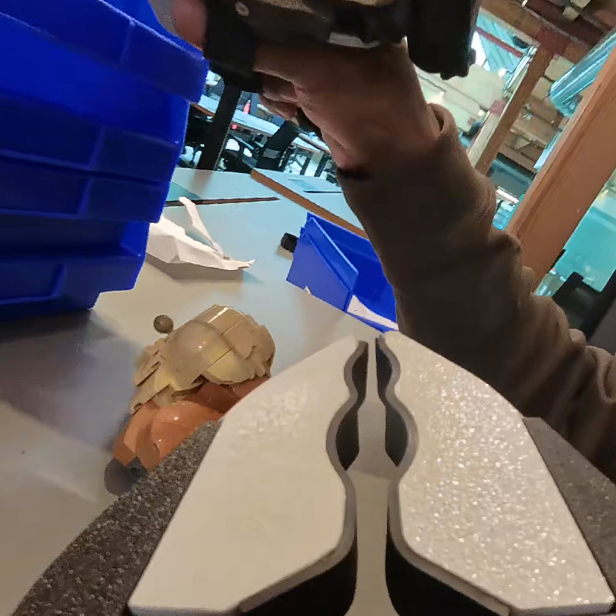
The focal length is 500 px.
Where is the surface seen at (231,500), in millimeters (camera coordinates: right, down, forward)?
(-11, 31, 78)

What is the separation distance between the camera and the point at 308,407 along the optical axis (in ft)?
0.320

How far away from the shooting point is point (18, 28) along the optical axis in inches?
9.14

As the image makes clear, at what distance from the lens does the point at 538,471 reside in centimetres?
7.6

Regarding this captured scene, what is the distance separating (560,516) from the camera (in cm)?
6.7

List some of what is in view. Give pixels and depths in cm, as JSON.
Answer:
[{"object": "tan-and-orange lego model", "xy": [193, 381], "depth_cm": 25.3}]

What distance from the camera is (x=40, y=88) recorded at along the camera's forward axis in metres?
0.256

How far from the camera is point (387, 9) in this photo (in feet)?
0.756

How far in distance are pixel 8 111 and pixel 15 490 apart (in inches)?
6.23

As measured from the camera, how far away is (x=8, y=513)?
0.667ft

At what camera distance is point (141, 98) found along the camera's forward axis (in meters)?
0.304

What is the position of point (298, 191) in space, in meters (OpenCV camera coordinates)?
(-0.007, -0.412, 1.974)

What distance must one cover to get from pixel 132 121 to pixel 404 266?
17.0 centimetres

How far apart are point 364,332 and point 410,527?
53.7cm
